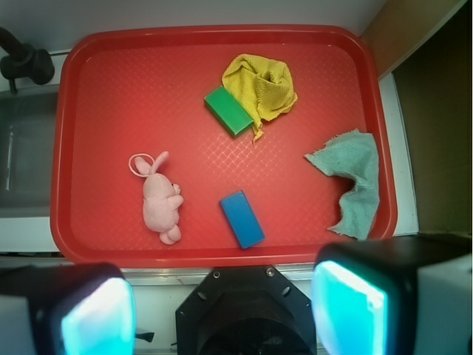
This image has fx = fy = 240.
Q1. If this photo were rotated 180 degrees, would the pink bunny at column 160, row 200 end up right of centre?
(a) no (b) yes
A1. (b) yes

Q2. Which side of the blue block at column 242, row 219 is the inner side, facing the pink bunny at column 160, row 200, in the image, right or left?
(a) right (b) left
A2. (b) left

Q3. To centre the teal cloth at column 365, row 176 in a zoomed-in view, which direction should the image itself be dragged, right or left?
(a) right (b) left
A3. (b) left

